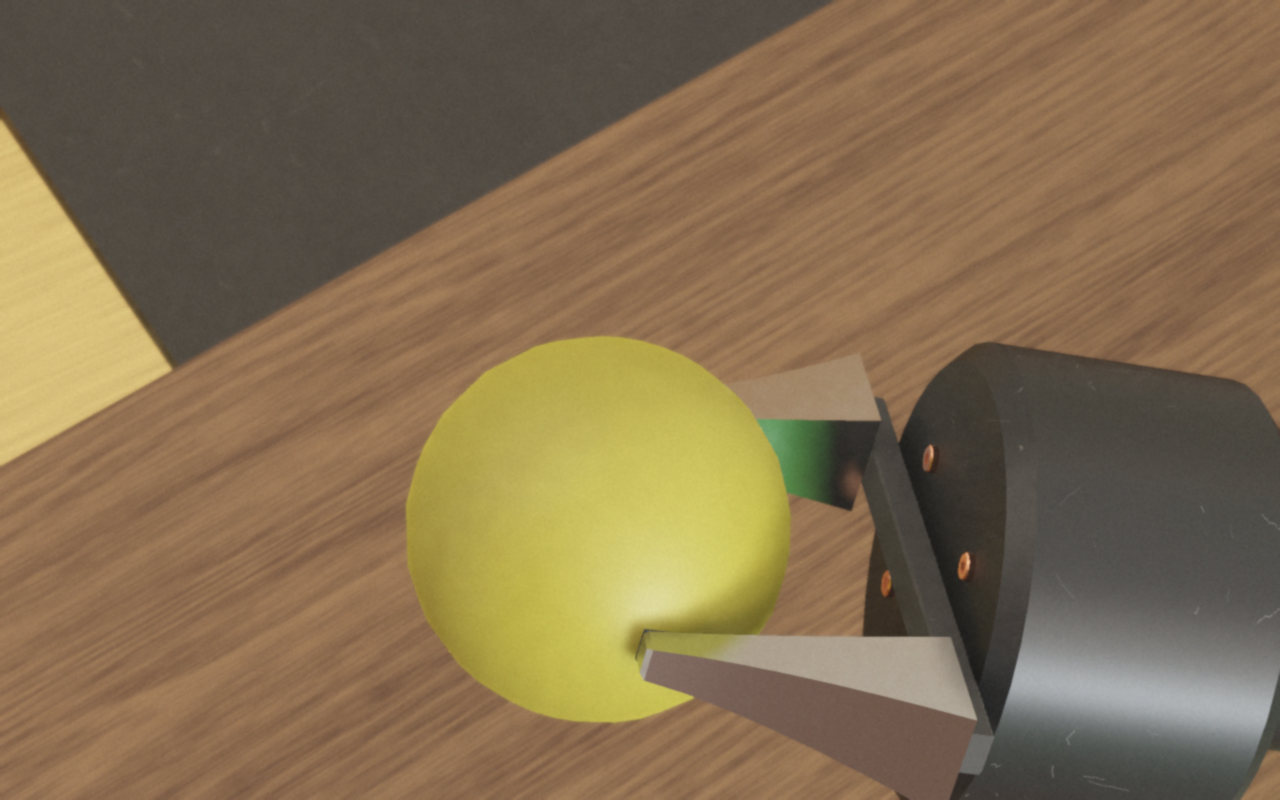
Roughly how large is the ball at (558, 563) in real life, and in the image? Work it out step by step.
Actual size ≈ 6.6 cm
Endpoints: (458, 661), (734, 393)
Apparent size = √((734 − 458)² + (661 − 393)²) = 385 px
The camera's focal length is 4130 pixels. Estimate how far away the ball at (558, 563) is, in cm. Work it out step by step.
Distance = focal length × actual size ÷ apparent size = 4130 × 6.6 ÷ 385 = 70.8 cm
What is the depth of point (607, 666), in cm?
69.1
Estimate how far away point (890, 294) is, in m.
1.07
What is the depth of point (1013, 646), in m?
0.69
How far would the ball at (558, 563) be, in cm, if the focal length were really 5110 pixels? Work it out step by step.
Distance = focal length × actual size ÷ apparent size = 5110 × 6.6 ÷ 385 = 87.6 cm
